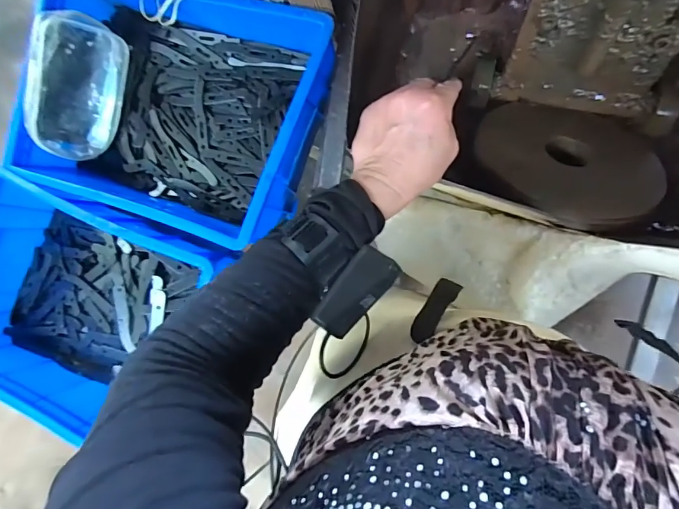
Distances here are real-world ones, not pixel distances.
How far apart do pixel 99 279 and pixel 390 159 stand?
548mm

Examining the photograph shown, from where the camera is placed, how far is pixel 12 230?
660mm

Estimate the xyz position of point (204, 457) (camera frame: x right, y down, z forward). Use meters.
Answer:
(-0.072, 0.106, 0.227)

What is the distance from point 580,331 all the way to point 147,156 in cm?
109.0

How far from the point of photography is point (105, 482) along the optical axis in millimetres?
194

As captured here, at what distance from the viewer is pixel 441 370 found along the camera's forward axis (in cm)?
20.6

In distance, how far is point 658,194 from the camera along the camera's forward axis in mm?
417

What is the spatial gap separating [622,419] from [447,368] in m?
0.072

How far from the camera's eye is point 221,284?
296 millimetres

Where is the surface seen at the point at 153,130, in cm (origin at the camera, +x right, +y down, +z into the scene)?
(-28.6, -19.2, 61.7)

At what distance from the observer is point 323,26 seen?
1.537 feet

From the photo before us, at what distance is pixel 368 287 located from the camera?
30.0 centimetres

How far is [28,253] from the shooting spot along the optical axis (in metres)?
0.696

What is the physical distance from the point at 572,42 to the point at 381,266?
0.324m

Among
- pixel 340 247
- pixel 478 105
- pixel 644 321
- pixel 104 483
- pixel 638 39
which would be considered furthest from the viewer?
pixel 644 321

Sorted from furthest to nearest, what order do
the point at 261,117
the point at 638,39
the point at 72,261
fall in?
the point at 72,261 → the point at 261,117 → the point at 638,39

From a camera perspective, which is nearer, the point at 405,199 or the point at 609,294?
the point at 405,199

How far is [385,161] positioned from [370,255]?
0.083m

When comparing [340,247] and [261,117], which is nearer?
[340,247]

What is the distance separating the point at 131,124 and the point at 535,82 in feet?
1.897

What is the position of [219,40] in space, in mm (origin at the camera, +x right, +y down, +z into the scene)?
(-179, -320, 590)

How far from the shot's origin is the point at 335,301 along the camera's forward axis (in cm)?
30.2

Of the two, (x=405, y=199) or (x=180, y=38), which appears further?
(x=180, y=38)
